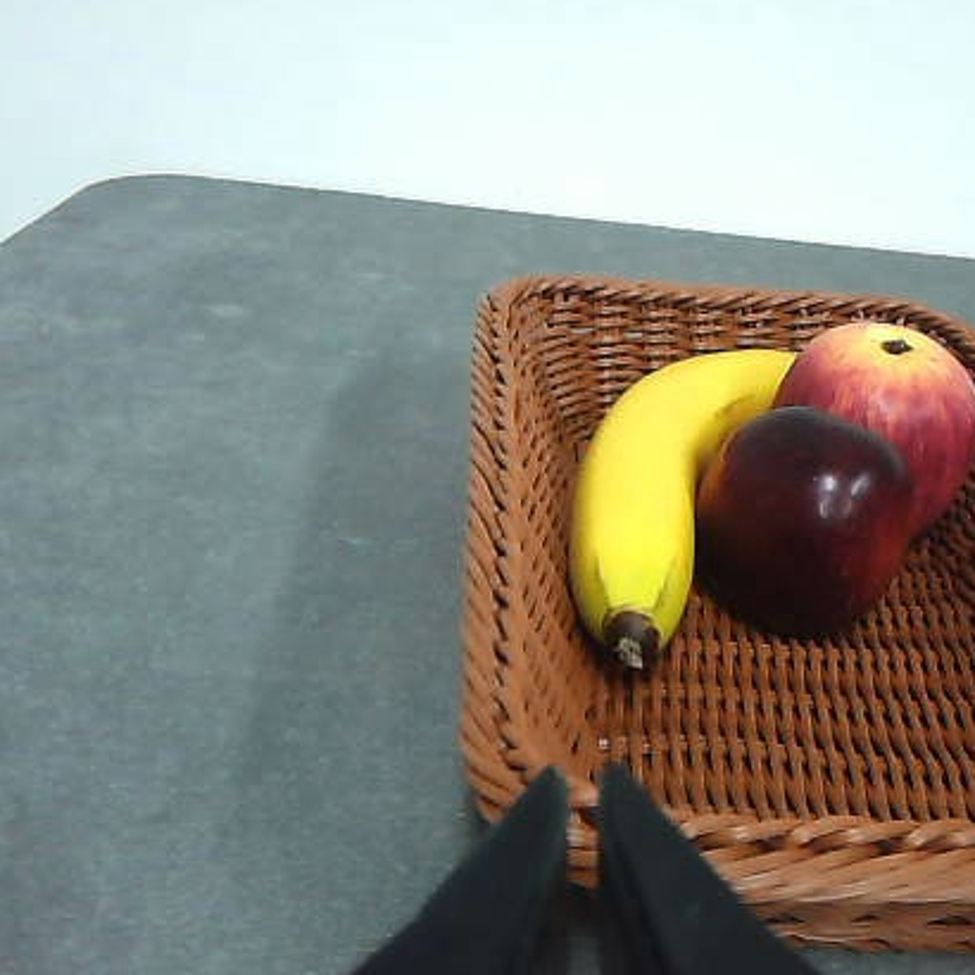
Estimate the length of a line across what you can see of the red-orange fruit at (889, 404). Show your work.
Real size: about 6.6 cm
Opposite edges: (820, 336), (965, 477)
Apparent size = sqrt((965 - 820)^2 + (477 - 336)^2) = 202 px
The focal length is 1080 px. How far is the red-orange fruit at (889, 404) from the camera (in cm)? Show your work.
Distance = focal length * real size / apparent size = 1080 * 6.6 / 202 = 35.3 cm
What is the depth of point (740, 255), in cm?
67.7
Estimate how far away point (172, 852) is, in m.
0.255
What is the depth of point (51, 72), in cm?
64.5
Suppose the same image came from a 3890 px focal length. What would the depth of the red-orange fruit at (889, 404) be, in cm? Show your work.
Distance = focal length * real size / apparent size = 3890 * 6.6 / 202 = 127.1 cm
